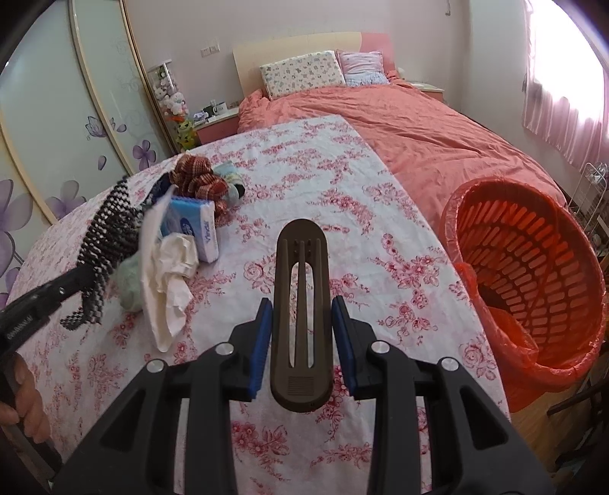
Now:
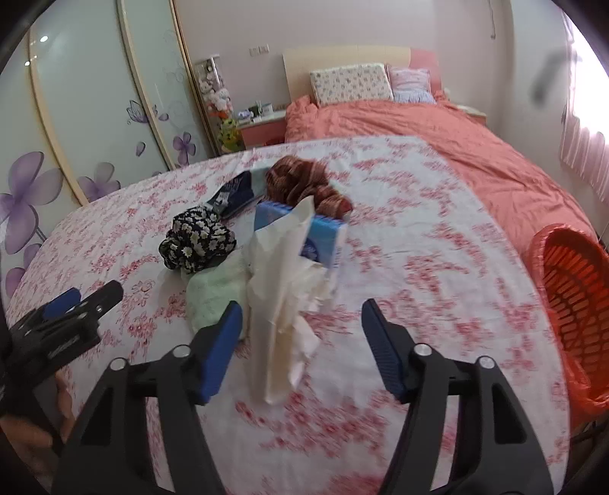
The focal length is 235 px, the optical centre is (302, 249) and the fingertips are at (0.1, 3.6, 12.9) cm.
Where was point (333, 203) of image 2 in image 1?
[206, 187]
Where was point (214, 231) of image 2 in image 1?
[134, 225]
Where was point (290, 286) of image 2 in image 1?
[153, 254]
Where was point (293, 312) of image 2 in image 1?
[161, 273]
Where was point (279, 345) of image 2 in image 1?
[160, 302]
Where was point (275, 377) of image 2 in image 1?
[161, 329]
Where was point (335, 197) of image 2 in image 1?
[213, 182]
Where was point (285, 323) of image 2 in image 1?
[159, 283]
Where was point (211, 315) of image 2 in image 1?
[129, 288]
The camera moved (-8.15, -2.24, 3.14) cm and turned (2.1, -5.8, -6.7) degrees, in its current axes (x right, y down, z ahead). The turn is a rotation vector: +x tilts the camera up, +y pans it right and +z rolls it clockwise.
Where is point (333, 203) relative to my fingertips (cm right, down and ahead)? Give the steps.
In image 1: (206, 187)
Lens distortion: too large to triangulate
Depth: about 17.1 cm
Right of the camera = (x - centre x) * depth / focal length = (333 - 302) * 17.1 / 235 = 2.3 cm
Down from the camera = (y - centre y) * depth / focal length = (203 - 249) * 17.1 / 235 = -3.3 cm
Offset = (right, down, depth) - fingertips = (2.3, -3.3, 17.1) - (0.1, 3.6, 12.9) = (2.2, -6.9, 4.2) cm
Between the fingers? no
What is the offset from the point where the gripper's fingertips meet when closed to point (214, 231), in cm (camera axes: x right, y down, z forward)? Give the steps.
In image 1: (134, 225)
Lens distortion: too large to triangulate
Depth: about 19.2 cm
Right of the camera: about -7.6 cm
Down from the camera: about -1.5 cm
Offset = (right, down, depth) - fingertips = (-7.6, -1.5, 19.2) - (0.1, 3.6, 12.9) = (-7.7, -5.1, 6.3) cm
Between the fingers? no
